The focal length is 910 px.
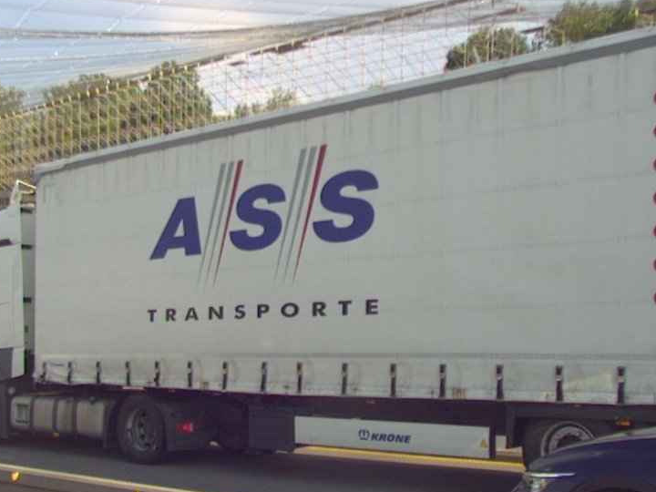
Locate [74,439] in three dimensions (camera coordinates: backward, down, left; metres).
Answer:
(-12.00, 2.56, 3.48)

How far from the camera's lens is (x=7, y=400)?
13.1 m

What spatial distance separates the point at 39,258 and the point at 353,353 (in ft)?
18.2

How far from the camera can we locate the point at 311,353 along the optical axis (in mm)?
9691

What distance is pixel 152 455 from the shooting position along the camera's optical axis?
11.0 meters

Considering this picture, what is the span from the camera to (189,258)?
10909 mm

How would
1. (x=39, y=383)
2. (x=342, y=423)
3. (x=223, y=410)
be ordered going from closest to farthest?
(x=342, y=423) < (x=223, y=410) < (x=39, y=383)

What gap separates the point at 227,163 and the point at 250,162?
37 centimetres

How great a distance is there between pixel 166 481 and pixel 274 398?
1.56 metres

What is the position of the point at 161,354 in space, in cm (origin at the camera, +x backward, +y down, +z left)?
(-1106, 130, 208)

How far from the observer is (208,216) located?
10808 mm

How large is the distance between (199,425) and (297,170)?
337 centimetres

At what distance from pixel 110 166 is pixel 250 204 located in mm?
2588

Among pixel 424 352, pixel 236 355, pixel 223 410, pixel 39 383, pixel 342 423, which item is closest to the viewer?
pixel 424 352

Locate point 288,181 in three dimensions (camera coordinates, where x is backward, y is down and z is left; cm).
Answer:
(-1014, -68, 46)

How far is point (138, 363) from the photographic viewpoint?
11.3 metres

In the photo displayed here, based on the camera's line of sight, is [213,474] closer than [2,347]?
Yes

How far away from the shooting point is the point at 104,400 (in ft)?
39.7

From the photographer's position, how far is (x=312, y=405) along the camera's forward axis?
10177 mm

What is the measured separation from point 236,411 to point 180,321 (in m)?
1.35

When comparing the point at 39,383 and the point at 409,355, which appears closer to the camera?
the point at 409,355

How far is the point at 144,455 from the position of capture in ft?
36.8

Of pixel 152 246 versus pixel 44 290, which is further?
pixel 44 290
